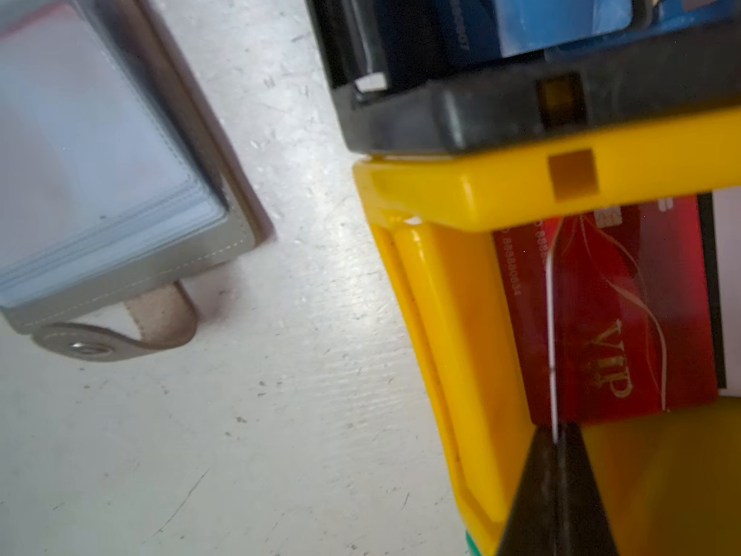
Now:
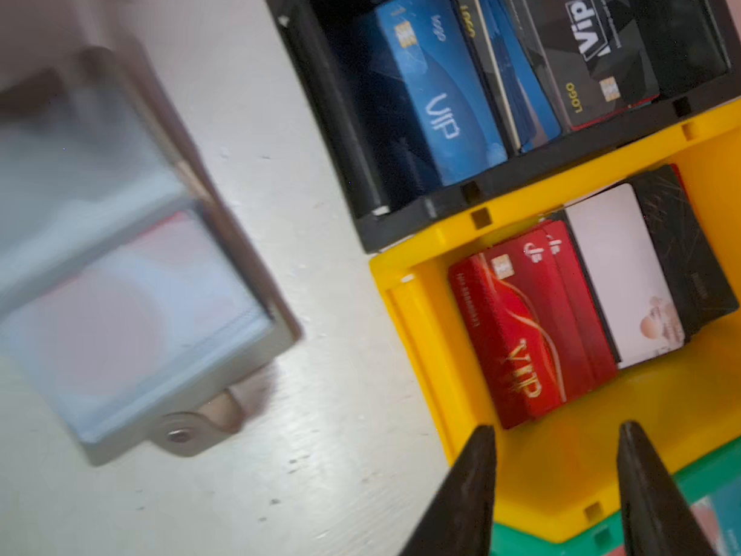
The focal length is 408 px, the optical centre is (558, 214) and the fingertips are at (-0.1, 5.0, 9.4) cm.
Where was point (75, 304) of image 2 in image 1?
out of view
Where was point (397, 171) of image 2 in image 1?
[425, 3]
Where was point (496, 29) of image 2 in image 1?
out of view
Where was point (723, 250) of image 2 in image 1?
out of view
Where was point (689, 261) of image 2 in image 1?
out of view
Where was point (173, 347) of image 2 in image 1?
[87, 214]
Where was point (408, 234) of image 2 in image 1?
[412, 156]
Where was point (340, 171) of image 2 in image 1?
out of view
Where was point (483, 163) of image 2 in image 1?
[584, 22]
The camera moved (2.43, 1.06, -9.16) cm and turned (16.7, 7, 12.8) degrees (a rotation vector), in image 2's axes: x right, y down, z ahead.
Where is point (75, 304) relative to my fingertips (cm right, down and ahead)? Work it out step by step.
Match in image 1: out of view, so can't triangulate
Depth ≈ 18.6 cm
Right of the camera ≈ -22.1 cm
Down from the camera ≈ 3.9 cm
Offset = (right, down, depth) − fingertips = (-22.1, 3.9, 18.6) − (-0.1, 5.0, 9.4) = (-22.0, -1.1, 9.2) cm
Would the fingertips close on that exact spot? no
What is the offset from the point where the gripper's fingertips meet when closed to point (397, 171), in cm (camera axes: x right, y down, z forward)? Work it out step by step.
Match in image 1: (425, 3)
Lens distortion: small
Without the rotation = (425, 3) rotated by (-16.7, -7, -12.8) degrees = (353, 167)
Parallax in x = 353 − 397 = -44 px
Pixels from centre = 353 − 558 = -205 px
Depth = (focal length × move right − pixels from centre × move ahead) / parallax = (408 × 2.43 − (-205) × (-9.16)) / (-44) = (991.44 − 1877.8) / (-44) = -886.36 / (-44) = 20.1 cm
Right of the camera = (x − centre x) × depth / focal length = (397 − 558) × 20.1 / 408 = -7.9 cm
Down from the camera = (y − centre y) × depth / focal length = (171 − 214) × 20.1 / 408 = -2.1 cm
Offset = (right, down, depth) − fingertips = (-7.9, -2.1, 20.1) − (-0.1, 5.0, 9.4) = (-7.8, -7.1, 10.7) cm
Would the fingertips close on that exact spot? no
